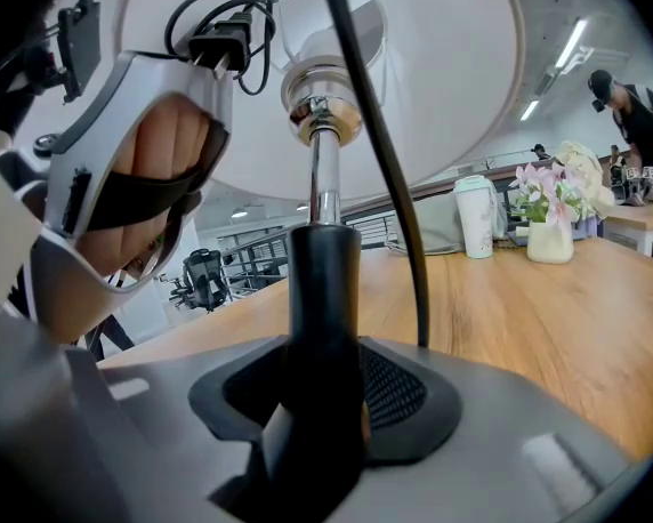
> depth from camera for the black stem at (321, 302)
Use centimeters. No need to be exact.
I'd estimate 9 cm.
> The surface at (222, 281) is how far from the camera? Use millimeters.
Somewhere near 2054 mm.
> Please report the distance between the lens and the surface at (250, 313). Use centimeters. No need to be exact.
Roughly 38 cm.
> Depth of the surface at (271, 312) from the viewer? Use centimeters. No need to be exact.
About 37 cm.
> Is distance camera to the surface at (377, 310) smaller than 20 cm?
Nope
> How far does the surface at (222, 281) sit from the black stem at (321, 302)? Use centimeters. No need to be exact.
My estimate is 240 cm.
